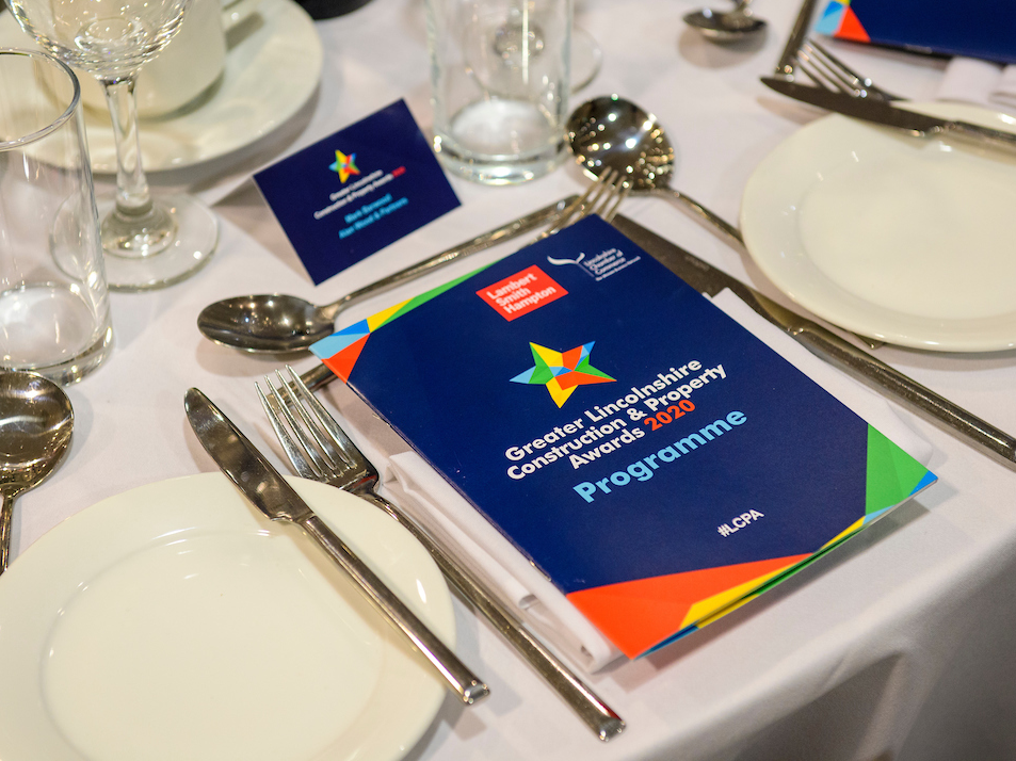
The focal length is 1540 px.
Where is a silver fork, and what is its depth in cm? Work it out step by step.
Pixel: (360, 479)
Edge pixels: (256, 384), (619, 732)
Size in the image = sqrt((619 - 256)^2 + (732 - 384)^2) = 503 px
Actual size: about 19.6 cm
Depth = focal length * actual size / size in the image = 1540 * 19.6 / 503 = 60.0 cm
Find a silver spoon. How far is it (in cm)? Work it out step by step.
Pixel: (319, 319)
Edge pixels: (211, 339), (575, 198)
Size in the image = sqrt((575 - 211)^2 + (339 - 198)^2) = 390 px
Actual size: about 17.0 cm
Depth = focal length * actual size / size in the image = 1540 * 17.0 / 390 = 67.1 cm
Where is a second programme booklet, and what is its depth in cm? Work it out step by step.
Pixel: (622, 432)
Edge pixels: (371, 319), (857, 529)
Size in the image = sqrt((857 - 371)^2 + (529 - 319)^2) = 529 px
Actual size: about 20.3 cm
Depth = focal length * actual size / size in the image = 1540 * 20.3 / 529 = 59.1 cm
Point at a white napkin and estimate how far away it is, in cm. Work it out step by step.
Pixel: (523, 575)
Edge pixels: (466, 563), (860, 387)
Size in the image = sqrt((860 - 466)^2 + (563 - 387)^2) = 432 px
Actual size: about 16.1 cm
Depth = focal length * actual size / size in the image = 1540 * 16.1 / 432 = 57.4 cm
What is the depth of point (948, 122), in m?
0.74
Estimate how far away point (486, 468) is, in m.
0.58
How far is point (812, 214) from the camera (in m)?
0.70
